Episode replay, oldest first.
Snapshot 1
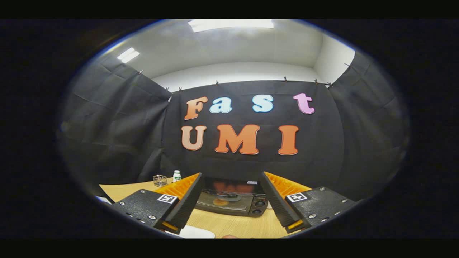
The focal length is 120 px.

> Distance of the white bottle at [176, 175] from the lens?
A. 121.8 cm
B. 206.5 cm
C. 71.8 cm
C
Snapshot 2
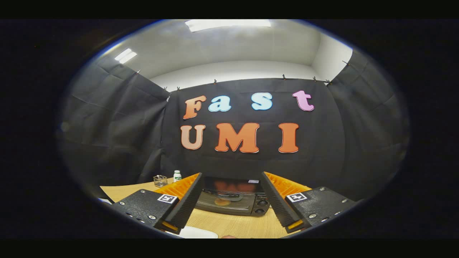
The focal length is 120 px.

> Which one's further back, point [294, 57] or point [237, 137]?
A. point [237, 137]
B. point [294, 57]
B
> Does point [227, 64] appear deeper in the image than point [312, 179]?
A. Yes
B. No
A
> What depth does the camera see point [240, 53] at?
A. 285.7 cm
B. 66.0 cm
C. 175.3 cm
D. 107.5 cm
C
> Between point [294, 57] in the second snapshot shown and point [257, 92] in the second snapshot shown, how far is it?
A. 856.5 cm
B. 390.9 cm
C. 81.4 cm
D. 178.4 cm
D
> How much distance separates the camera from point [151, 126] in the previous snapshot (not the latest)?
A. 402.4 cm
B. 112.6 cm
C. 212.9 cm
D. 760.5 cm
B
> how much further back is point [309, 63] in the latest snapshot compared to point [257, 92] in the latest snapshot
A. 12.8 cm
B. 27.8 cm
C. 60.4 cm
C
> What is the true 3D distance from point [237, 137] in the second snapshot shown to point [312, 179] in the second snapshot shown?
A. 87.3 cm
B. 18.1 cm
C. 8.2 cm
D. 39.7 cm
A
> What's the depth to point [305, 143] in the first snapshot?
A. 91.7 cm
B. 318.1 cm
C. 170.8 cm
A
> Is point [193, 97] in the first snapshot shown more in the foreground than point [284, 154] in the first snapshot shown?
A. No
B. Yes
A
